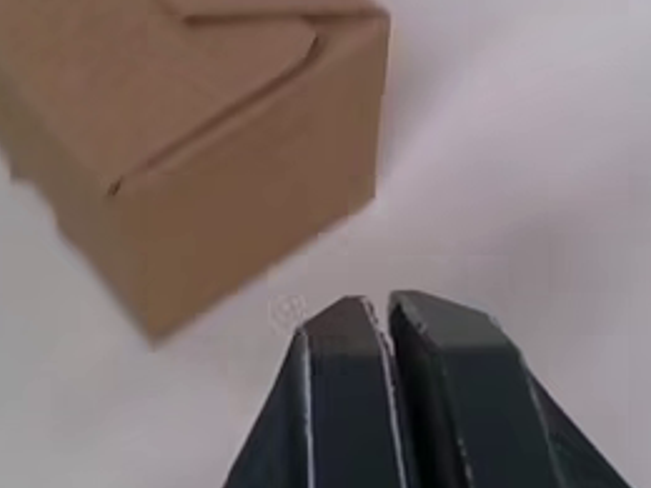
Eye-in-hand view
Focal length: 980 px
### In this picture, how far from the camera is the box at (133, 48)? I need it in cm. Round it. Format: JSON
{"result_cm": 18}

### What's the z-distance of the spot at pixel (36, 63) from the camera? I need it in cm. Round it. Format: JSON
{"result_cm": 18}

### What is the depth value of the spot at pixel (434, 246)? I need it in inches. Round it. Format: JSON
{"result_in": 9}

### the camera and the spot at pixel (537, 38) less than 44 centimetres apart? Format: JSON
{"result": true}

